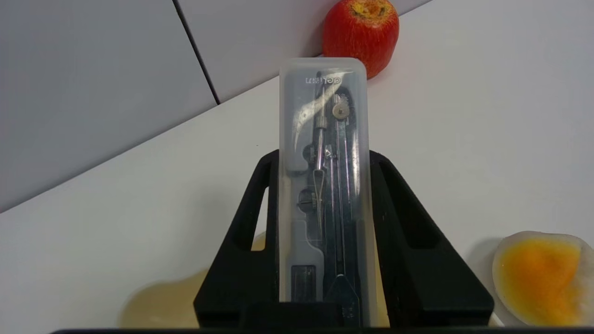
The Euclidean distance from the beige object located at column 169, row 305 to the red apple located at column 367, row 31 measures 292 mm.
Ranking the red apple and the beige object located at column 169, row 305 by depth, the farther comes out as the red apple.
